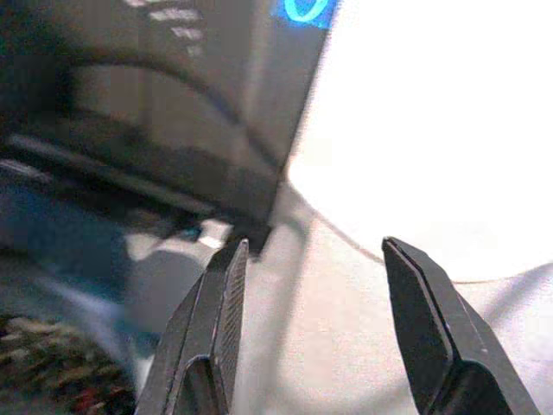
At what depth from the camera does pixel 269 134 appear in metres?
0.206

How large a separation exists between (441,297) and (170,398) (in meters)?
0.061

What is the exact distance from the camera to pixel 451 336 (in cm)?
7.0

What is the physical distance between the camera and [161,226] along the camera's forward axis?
0.237 meters

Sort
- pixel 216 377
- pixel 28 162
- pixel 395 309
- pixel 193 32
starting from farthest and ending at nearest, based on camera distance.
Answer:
pixel 28 162
pixel 193 32
pixel 395 309
pixel 216 377

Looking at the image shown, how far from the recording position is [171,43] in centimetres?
19.6

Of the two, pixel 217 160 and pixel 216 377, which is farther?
pixel 217 160

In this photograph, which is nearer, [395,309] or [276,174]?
[395,309]

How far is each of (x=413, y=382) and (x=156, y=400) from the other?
2.39 inches

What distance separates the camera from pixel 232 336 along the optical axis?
8.4 centimetres

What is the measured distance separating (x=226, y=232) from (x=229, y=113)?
7.6 centimetres

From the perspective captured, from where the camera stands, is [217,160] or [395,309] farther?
[217,160]

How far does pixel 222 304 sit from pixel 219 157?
0.151 meters

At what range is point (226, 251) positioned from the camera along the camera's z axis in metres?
0.098

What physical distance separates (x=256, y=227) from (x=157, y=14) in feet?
0.451

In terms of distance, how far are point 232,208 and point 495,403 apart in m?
0.187

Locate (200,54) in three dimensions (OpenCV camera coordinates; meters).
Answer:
(-0.043, -0.083, 0.194)

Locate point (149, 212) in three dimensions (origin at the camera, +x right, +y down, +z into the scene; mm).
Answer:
(-88, 6, 239)

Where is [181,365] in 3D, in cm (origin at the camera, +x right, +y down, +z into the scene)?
(-1.9, 3.1, 6.7)

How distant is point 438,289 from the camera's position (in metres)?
0.081

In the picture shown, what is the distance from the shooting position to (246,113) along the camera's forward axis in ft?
0.662

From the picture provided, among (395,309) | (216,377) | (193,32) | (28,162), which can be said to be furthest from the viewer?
(28,162)

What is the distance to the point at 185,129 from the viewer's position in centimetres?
21.8
